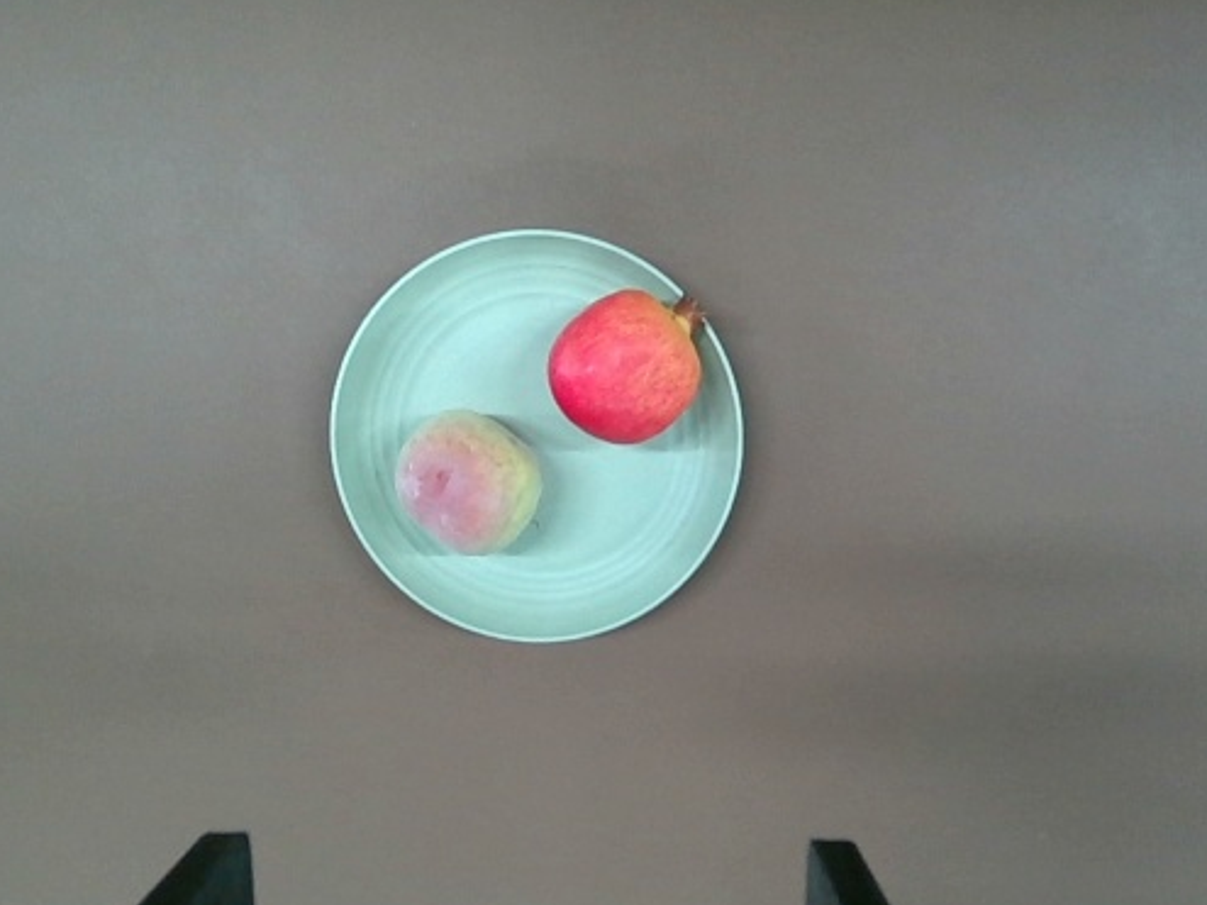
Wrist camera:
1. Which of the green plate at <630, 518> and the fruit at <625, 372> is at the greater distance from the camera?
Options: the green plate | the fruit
the green plate
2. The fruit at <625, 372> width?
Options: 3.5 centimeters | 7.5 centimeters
7.5 centimeters
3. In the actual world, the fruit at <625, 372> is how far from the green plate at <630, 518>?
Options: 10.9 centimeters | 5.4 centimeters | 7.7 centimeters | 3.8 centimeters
10.9 centimeters
